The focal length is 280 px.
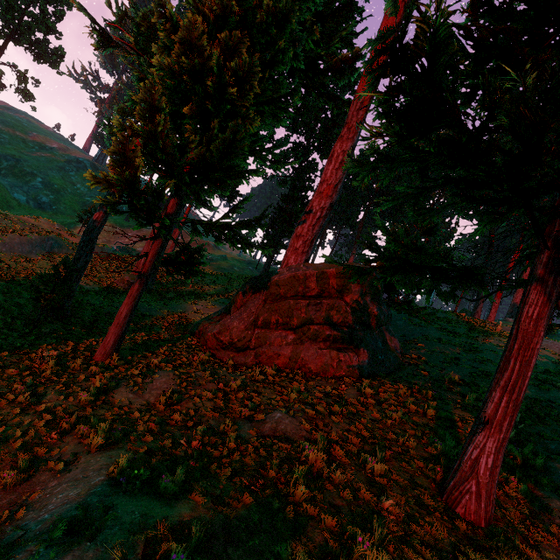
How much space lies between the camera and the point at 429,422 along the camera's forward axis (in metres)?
8.65

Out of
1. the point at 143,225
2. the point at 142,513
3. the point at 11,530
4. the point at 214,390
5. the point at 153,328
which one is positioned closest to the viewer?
the point at 142,513

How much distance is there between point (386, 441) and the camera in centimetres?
715

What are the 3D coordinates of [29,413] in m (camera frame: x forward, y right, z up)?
(7.48, -6.70, -3.57)

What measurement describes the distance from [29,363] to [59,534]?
31.0 ft

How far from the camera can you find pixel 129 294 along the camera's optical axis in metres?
11.8

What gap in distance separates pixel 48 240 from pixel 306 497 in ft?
92.3

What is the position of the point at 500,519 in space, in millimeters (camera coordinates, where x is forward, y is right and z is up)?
(5281, 4151, -4514)

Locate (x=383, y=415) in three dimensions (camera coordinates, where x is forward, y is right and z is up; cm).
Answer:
(835, 309, -403)

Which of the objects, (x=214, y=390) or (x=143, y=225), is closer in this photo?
(x=214, y=390)

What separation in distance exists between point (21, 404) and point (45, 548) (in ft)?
21.1

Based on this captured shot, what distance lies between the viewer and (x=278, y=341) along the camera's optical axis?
12711mm

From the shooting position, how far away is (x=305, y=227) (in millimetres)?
15906

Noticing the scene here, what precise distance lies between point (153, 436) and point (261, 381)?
4.82 m

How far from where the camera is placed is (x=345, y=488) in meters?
5.28

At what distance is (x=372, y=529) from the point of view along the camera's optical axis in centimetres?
428

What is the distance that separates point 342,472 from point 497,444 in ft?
9.63

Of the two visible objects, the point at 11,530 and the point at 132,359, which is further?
the point at 132,359

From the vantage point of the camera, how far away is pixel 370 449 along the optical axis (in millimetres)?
6887

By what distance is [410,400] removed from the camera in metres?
9.34

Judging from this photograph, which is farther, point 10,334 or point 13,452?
point 10,334

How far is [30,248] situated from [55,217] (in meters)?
28.7

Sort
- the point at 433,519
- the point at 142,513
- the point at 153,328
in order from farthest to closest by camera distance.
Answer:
the point at 153,328 → the point at 433,519 → the point at 142,513
